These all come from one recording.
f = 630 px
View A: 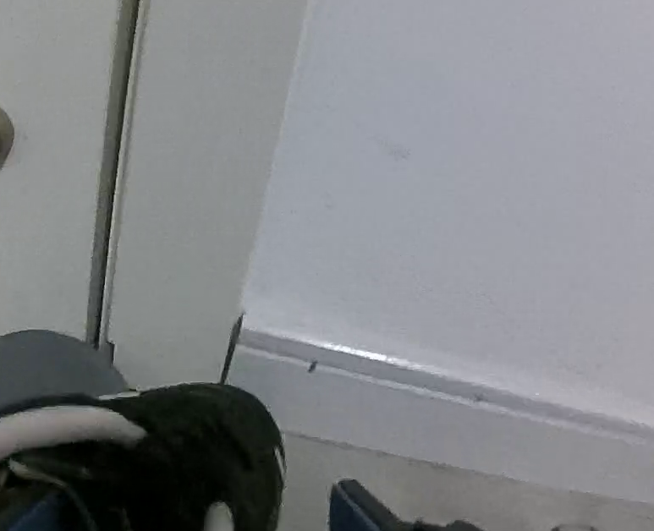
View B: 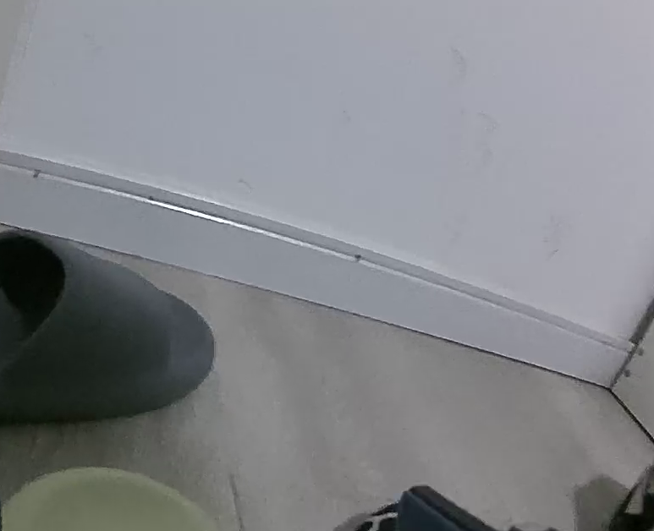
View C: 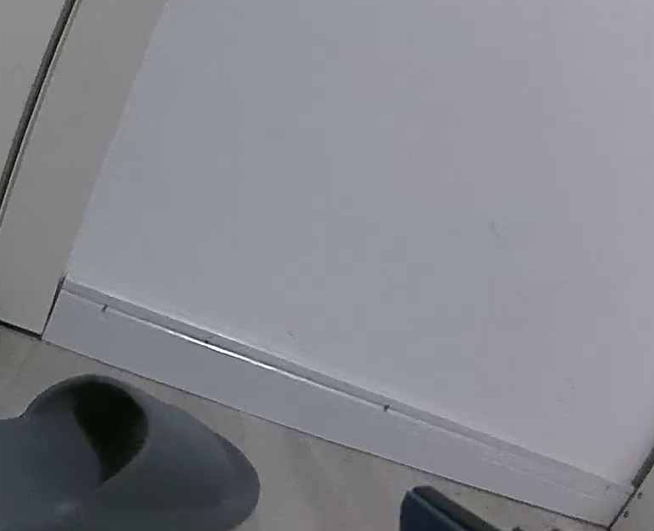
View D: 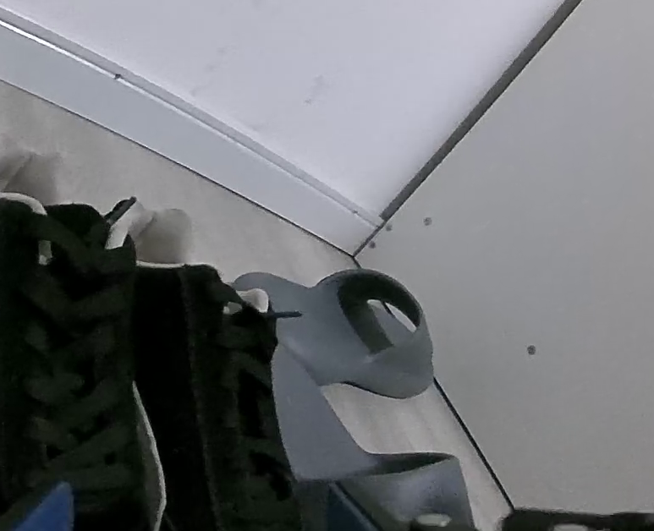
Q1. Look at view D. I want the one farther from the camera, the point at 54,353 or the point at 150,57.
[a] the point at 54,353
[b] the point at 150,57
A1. b

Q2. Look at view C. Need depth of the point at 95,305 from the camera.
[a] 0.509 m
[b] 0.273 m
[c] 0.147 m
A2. a

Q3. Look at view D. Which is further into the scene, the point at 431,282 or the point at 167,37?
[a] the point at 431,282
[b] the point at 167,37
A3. a

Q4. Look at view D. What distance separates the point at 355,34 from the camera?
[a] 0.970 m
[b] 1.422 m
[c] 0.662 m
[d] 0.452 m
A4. c

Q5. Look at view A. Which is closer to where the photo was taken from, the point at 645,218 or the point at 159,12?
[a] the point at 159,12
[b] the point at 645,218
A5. a

